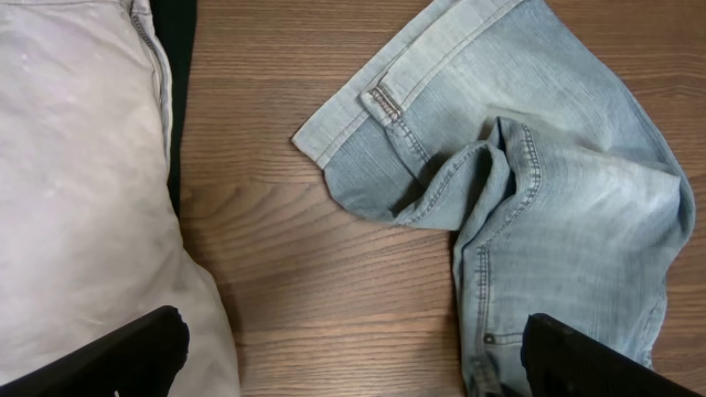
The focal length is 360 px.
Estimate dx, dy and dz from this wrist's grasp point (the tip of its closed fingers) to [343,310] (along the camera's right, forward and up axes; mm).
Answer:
(-9, 221, -64)

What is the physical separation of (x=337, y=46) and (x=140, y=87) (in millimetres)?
159

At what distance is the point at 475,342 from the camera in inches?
12.63

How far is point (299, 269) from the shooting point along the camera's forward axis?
309mm

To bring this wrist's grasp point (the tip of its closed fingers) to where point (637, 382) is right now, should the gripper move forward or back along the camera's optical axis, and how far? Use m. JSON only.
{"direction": "back", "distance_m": 0.036}

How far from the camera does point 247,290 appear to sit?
30.2 cm

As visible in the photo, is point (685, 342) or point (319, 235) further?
point (685, 342)

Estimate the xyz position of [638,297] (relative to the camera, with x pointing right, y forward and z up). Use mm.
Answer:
(295, 368, -102)

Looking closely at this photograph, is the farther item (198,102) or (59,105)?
(198,102)

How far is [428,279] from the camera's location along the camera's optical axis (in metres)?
0.330

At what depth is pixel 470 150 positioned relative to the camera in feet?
0.956

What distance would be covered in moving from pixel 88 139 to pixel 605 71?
45.5cm

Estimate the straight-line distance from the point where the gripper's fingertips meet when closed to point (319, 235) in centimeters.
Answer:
21.9

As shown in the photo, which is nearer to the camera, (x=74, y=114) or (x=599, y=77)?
(x=74, y=114)

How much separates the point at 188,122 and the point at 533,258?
0.335m

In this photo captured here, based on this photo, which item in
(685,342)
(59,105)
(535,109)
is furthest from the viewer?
(685,342)

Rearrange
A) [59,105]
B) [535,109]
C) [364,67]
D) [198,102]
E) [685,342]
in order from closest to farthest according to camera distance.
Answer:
[59,105] → [198,102] → [364,67] → [535,109] → [685,342]

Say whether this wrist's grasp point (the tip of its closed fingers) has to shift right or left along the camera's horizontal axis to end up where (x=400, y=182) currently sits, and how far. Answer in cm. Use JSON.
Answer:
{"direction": "right", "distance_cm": 4.3}

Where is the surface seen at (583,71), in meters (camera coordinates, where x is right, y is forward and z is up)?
(0.228, 0.354, 0.128)

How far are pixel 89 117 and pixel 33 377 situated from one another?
0.775 feet

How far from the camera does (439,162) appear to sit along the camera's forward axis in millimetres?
329

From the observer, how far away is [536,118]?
0.346 metres

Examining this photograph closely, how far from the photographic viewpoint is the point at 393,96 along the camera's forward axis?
321 millimetres

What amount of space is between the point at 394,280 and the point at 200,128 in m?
0.212

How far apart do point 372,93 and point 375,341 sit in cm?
22.2

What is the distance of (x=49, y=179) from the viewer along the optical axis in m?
0.233

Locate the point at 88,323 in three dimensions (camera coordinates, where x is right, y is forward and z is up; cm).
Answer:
(-18.6, 24.8, -8.7)
